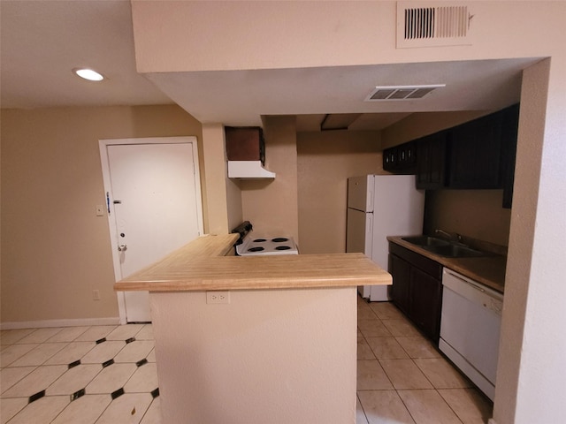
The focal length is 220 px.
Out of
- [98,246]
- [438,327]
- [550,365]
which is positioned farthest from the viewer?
[98,246]

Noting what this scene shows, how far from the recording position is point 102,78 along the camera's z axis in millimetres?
1734

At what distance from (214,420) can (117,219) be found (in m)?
2.25

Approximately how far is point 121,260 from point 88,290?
1.82 feet

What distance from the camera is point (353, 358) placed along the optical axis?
3.78 ft

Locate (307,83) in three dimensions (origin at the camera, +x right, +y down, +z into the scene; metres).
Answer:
(0.13, -0.70, 1.19)

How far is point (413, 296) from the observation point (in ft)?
7.99

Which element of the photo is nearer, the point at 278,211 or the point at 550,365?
the point at 550,365

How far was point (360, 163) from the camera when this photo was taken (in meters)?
3.61

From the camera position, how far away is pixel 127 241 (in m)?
2.50

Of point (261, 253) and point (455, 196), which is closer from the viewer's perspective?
point (261, 253)

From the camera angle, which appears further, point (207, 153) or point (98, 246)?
point (98, 246)

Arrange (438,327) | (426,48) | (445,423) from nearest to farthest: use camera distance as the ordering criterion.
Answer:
(426,48), (445,423), (438,327)

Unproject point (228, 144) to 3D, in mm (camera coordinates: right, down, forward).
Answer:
(-521, -649, 2086)

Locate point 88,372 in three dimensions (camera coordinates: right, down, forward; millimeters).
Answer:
(-1724, 1426, 1933)

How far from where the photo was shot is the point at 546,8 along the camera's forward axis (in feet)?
3.26

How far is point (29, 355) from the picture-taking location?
2.15m

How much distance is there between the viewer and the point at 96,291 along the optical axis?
8.38ft

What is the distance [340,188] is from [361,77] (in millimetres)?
2585

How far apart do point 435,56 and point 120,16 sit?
1556mm

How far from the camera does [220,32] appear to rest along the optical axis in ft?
3.35

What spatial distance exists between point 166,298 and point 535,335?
2.00 m

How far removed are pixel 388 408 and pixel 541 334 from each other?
1.05 meters
